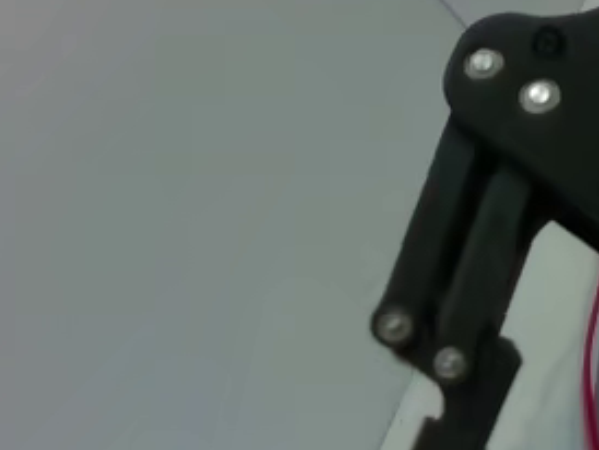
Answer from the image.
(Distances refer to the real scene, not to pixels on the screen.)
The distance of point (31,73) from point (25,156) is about 3.1 cm.
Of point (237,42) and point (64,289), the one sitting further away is point (237,42).
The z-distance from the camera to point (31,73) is 46.8 cm.
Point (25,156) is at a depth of 45.9 cm.
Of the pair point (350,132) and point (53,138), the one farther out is point (350,132).
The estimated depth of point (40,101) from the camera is 46.7 cm.
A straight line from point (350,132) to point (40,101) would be 15.0 cm long.
